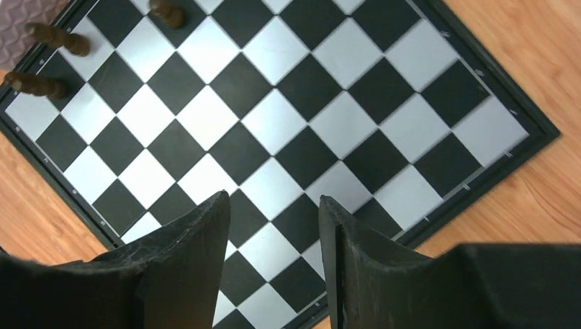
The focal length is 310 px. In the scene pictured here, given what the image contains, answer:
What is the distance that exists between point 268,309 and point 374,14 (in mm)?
235

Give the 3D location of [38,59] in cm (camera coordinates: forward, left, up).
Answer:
(24.4, 20.4, 8.5)

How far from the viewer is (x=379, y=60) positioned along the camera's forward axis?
216 mm

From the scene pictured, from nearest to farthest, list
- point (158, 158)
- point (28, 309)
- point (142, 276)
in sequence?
point (28, 309)
point (142, 276)
point (158, 158)

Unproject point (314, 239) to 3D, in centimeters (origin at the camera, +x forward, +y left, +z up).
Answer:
(23.6, -1.8, -5.7)

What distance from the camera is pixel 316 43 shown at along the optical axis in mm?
219

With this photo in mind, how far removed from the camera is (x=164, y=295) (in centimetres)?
7.0

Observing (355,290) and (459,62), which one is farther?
(459,62)

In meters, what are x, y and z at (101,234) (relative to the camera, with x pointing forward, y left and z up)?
(0.253, 0.157, -0.058)

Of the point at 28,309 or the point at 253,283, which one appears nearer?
the point at 28,309

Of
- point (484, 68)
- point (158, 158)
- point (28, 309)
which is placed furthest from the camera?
point (158, 158)

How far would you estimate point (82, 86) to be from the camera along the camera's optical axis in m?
0.241

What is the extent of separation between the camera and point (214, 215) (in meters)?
0.116

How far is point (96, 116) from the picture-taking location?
0.797ft

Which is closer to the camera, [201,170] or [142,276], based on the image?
[142,276]

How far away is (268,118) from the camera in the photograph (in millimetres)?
228

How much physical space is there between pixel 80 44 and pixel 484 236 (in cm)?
34.5

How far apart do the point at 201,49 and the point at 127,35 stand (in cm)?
6.1

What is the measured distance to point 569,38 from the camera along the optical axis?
22.1cm

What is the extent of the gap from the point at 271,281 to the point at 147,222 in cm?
11.1

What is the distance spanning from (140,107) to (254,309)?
7.26 inches

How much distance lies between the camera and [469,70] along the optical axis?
21.1 cm

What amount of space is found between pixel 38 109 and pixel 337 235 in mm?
278
